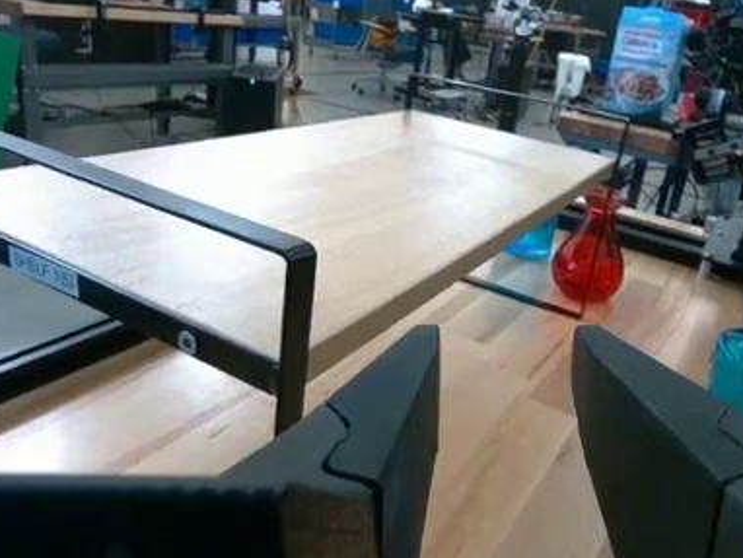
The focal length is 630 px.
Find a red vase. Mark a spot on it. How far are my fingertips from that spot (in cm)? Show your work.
Where the fingertips would meet: pixel (516, 354), depth ~ 11.0 cm
Red vase: pixel (590, 265), depth ~ 59.7 cm
Ahead = object depth - fingertip depth = 59.7 - 11.0 = 48.7 cm
Right of the fingertips ~ 11.5 cm
Down from the fingertips ~ 0.1 cm
Total distance = sqrt(ahead**2 + right**2 + down**2) = sqrt(48.7**2 + 11.5**2 + 0.1**2) = 50.0 cm
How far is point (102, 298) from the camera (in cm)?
19.9
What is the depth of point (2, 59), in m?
1.895
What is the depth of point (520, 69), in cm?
367.8
